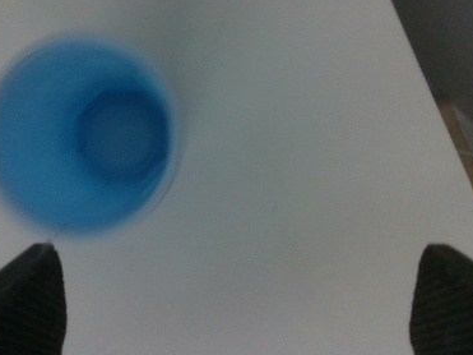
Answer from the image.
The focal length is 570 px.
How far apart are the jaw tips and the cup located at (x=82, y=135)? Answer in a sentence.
Measured at the fingertips, my distance to the cup located at (x=82, y=135) is 16.3 cm.
